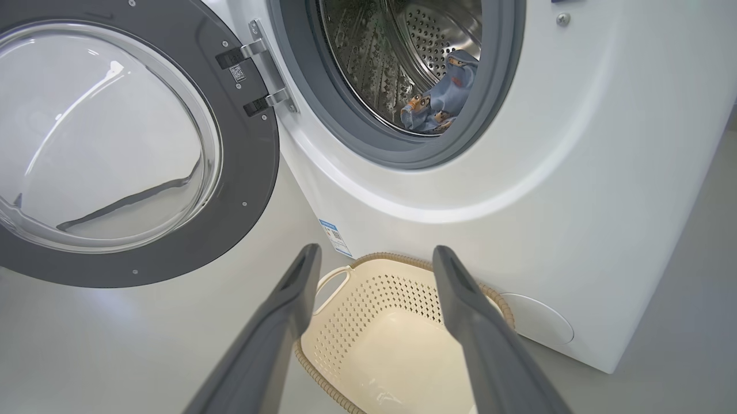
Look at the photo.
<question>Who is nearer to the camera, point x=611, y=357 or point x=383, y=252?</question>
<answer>point x=611, y=357</answer>
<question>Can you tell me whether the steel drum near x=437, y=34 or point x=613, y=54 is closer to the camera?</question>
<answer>point x=613, y=54</answer>
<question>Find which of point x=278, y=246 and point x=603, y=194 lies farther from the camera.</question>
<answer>point x=278, y=246</answer>
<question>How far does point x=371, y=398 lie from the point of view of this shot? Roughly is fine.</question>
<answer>431 millimetres</answer>
